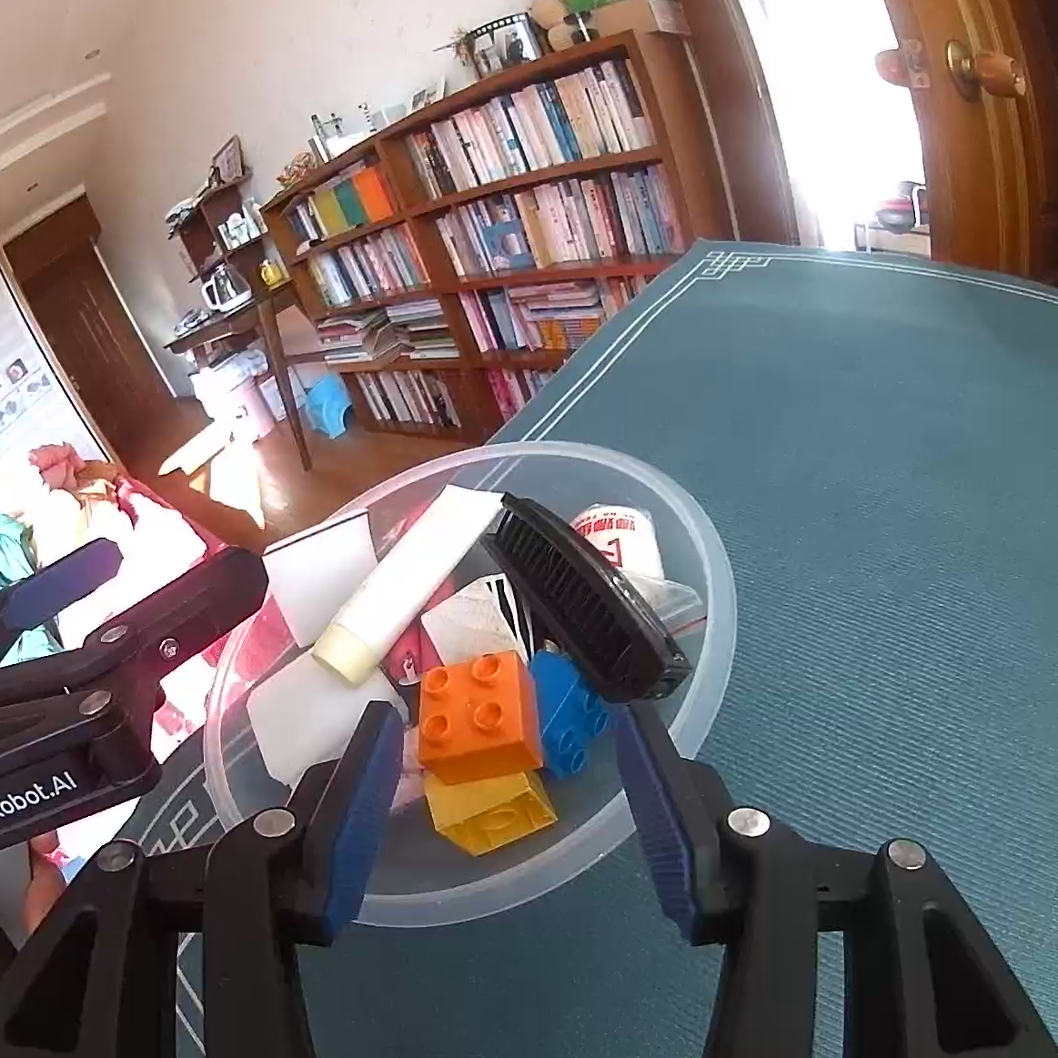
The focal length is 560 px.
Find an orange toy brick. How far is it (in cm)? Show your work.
Location: (480, 705)
Endpoints: (466, 662), (486, 777)
Size in pixels = √((486 - 466)² + (777 - 662)²) = 117 px
Physical size ≈ 3.5 cm
Distance = focal length × physical size / size in pixels = 560 × 3.5 / 117 = 16.8 cm
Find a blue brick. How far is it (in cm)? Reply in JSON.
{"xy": [571, 713], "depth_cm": 17.0}
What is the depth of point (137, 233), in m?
2.796
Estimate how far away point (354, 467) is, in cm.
201.9
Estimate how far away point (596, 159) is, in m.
0.915
